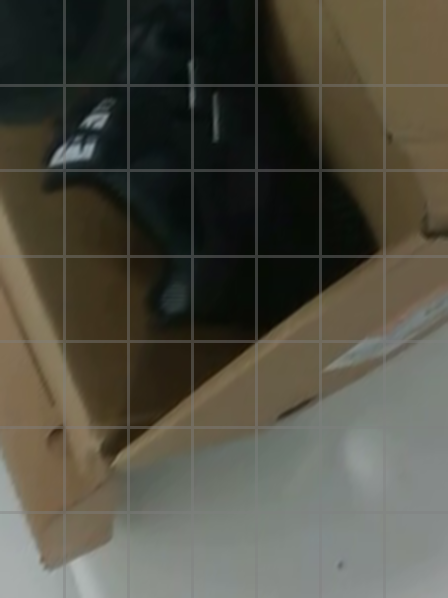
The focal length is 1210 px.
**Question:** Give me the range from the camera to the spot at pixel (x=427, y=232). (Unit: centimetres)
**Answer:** Relative to the camera, the spot at pixel (x=427, y=232) sits at a depth of 40.2 cm.

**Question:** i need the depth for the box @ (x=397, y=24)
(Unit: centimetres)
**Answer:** The distance between the camera and the box @ (x=397, y=24) comes out to 44.9 cm.

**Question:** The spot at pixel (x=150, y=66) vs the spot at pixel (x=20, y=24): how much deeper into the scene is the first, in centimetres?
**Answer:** The depth of the spot at pixel (x=150, y=66) minus the depth of the spot at pixel (x=20, y=24) comes out to 21.1 cm.

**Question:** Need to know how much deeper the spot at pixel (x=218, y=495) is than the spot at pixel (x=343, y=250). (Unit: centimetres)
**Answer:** The extra depth of the spot at pixel (x=218, y=495) over the spot at pixel (x=343, y=250) is 12.1 cm.

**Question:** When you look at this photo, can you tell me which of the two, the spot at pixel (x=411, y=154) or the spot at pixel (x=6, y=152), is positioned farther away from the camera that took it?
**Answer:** Seen from the camera, of the spot at pixel (x=411, y=154) and the spot at pixel (x=6, y=152) the further one is the spot at pixel (x=6, y=152).

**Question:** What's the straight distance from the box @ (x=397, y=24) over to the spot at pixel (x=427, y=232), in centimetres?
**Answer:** The estimated distance from the spot at pixel (x=427, y=232) to the box @ (x=397, y=24) is 9.3 cm.

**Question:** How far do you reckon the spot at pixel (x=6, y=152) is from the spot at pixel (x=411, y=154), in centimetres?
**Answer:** The spot at pixel (x=411, y=154) lies at a distance from the spot at pixel (x=6, y=152) of about 25.0 cm.

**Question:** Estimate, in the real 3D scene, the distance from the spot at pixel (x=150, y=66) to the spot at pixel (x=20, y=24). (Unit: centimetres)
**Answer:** Measured point to point, the spot at pixel (x=150, y=66) and the spot at pixel (x=20, y=24) are 21.4 cm apart.

